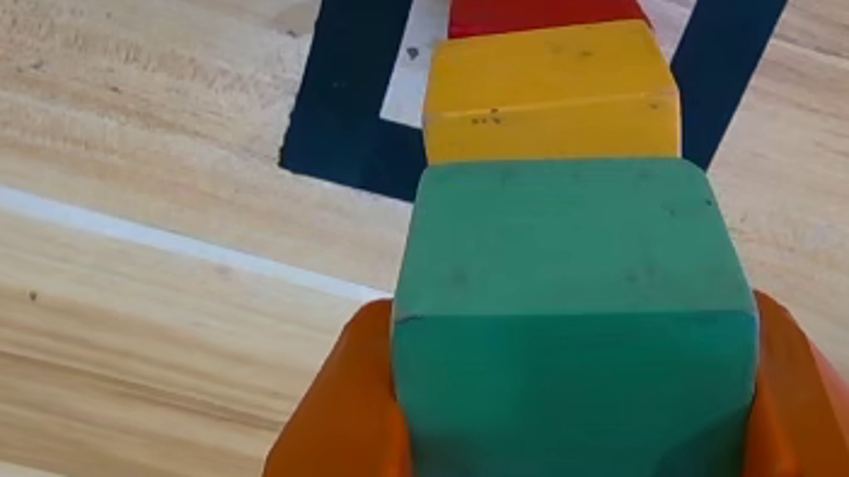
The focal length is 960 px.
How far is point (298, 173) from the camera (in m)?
0.239
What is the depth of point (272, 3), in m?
0.218
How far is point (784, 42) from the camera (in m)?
0.225
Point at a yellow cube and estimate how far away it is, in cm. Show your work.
Pixel: (588, 90)
Edge pixels: (428, 96), (677, 88)
Size in pixels = sqrt((677 - 428)^2 + (96 - 88)^2) = 249 px
Physical size: about 4.0 cm
Depth = focal length * physical size / size in pixels = 960 * 4.0 / 249 = 15.4 cm
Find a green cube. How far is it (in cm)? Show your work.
Pixel: (572, 308)
Edge pixels: (395, 367), (756, 358)
Size in pixels = sqrt((756 - 395)^2 + (367 - 358)^2) = 361 px
Physical size: about 4.2 cm
Depth = focal length * physical size / size in pixels = 960 * 4.2 / 361 = 11.2 cm
